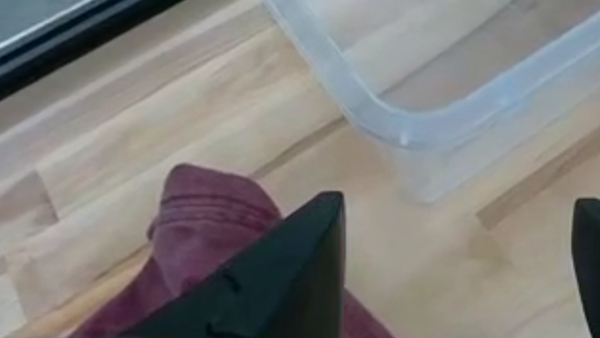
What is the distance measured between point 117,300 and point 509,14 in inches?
11.26

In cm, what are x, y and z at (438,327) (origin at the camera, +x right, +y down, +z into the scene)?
(7.4, 8.4, 32.9)

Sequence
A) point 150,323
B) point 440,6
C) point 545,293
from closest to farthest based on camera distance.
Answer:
point 150,323 → point 545,293 → point 440,6

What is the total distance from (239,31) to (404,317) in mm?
212

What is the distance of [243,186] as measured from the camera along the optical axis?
0.952 ft

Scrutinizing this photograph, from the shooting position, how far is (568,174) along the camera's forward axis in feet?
1.11

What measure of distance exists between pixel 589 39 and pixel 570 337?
0.17 metres

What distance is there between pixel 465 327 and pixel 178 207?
0.16 meters

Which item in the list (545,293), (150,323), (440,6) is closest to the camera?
(150,323)

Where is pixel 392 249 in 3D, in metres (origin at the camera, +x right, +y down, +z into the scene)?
(0.053, 0.045, 0.348)

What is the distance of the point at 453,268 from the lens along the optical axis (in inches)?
13.29

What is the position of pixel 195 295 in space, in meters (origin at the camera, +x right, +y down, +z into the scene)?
(-0.011, 0.014, 0.072)

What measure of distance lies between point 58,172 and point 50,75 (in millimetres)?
71

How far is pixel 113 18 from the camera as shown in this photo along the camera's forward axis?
0.42m

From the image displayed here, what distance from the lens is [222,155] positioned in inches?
15.29

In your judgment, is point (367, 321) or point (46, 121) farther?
point (46, 121)

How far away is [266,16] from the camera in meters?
0.42

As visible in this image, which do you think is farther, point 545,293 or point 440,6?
point 440,6

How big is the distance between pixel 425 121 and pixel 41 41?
303 millimetres

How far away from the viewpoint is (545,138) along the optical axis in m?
0.35

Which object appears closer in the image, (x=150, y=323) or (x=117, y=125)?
(x=150, y=323)

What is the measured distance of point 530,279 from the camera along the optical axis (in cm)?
32.6

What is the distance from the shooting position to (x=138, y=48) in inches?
16.84
